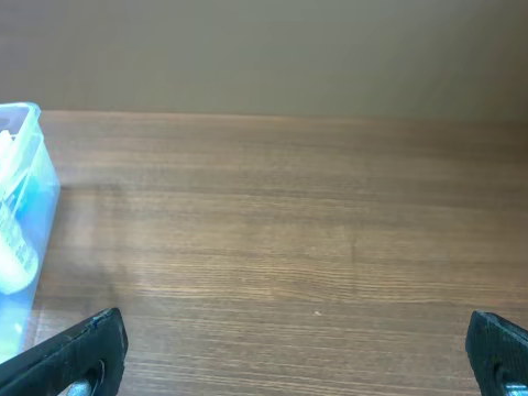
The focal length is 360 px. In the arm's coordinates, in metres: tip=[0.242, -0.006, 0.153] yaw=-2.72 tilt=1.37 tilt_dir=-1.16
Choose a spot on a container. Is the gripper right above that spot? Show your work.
Container: pixel (7, 179)
Going straight down, the gripper lands: below the image
Gap right in the image ≈ -0.224 m
Gap up in the image ≈ 0.164 m
Image right, in the arm's axes = (cos(yaw), sin(yaw)) = (cos(-2.72), sin(-2.72)) = (-0.912, -0.409)
Image up, in the arm's axes = (-sin(yaw), cos(yaw)) = (0.409, -0.912)
Move = gap right × image right + gap up × image up = -0.224 × (-0.912, -0.409) + 0.164 × (0.409, -0.912) = (0.271, -0.058) m
Target = tip + move = (0.242, -0.006) + (0.271, -0.058) = (0.513, -0.064) m
Distance to move = √(0.271² + (-0.058)²) = 0.277 m
Lined up (within 0.02 m)? 0.277 ≥ 0.02, so no
